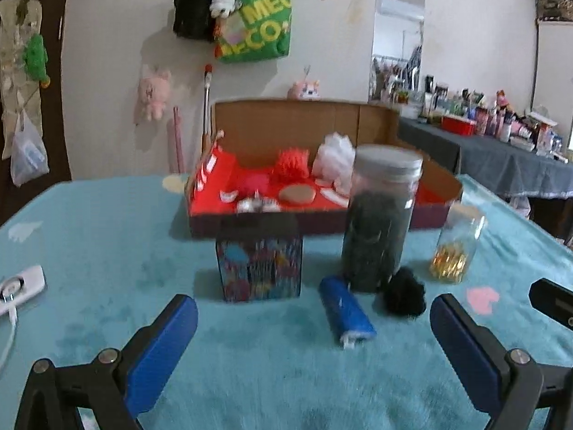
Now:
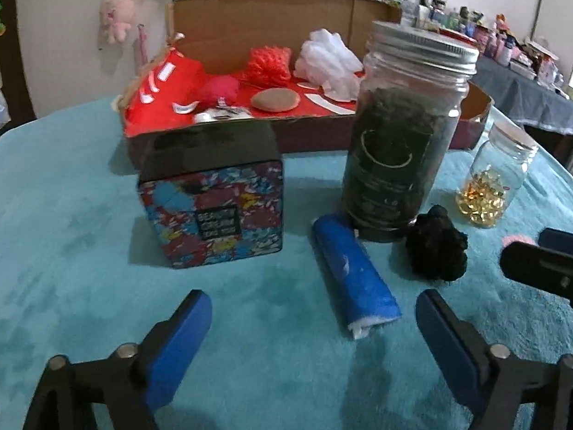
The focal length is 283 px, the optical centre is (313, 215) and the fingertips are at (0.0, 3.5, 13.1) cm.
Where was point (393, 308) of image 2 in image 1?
[371, 331]
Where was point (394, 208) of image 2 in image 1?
[373, 269]
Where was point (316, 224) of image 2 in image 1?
[322, 281]
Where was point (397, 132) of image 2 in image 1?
[372, 219]
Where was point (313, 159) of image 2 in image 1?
[323, 239]
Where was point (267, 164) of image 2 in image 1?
[292, 239]
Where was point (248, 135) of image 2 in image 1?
[281, 222]
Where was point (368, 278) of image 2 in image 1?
[355, 312]
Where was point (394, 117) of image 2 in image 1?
[369, 210]
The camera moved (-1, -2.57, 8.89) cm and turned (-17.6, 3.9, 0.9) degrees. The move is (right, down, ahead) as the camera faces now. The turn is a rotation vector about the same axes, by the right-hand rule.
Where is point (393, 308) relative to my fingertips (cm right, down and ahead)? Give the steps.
Match in image 1: (371, 331)
Lens distortion: small
Without the rotation = (371, 331) rotated by (17.6, -3.9, -0.9) degrees = (349, 237)
Parallax in y = 237 − 308 = -71 px
Pixels from centre = 237 − 215 = 22 px
Depth = (focal length × move down − pixels from centre × move ahead) ÷ parallax = (283 × (-2.57) − 22 × 8.89) ÷ (-71) = (-727.31 − 195.58) ÷ (-71) = -922.89 ÷ (-71) = 13.0 cm
Right of the camera ≈ 4.0 cm
Down from the camera ≈ 4.6 cm
Offset = (right, down, depth) − fingertips = (4.0, 4.6, 13.0) − (0.0, 3.5, 13.1) = (4.0, 1.1, -0.1) cm
Between the fingers? maybe
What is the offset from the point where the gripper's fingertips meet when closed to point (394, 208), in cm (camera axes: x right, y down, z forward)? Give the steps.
Match in image 1: (373, 269)
Lens distortion: small
Without the rotation = (373, 269) rotated by (17.6, -3.9, -0.9) degrees = (353, 180)
Parallax in x = 353 − 394 = -41 px
Pixels from centre = 353 − 313 = 40 px
Depth = (focal length × move right − pixels from centre × move ahead) ÷ parallax = (283 × (-1) − 40 × 8.89) ÷ (-41) = (-283 − 355.6) ÷ (-41) = -638.6 ÷ (-41) = 15.6 cm
Right of the camera = (x − centre x) × depth ÷ focal length = (394 − 313) × 15.6 ÷ 283 = 4.5 cm
Down from the camera = (y − centre y) × depth ÷ focal length = (208 − 215) × 15.6 ÷ 283 = -0.4 cm
Offset = (right, down, depth) − fingertips = (4.5, -0.4, 15.6) − (0.0, 3.5, 13.1) = (4.5, -3.9, 2.5) cm
Between the fingers? no
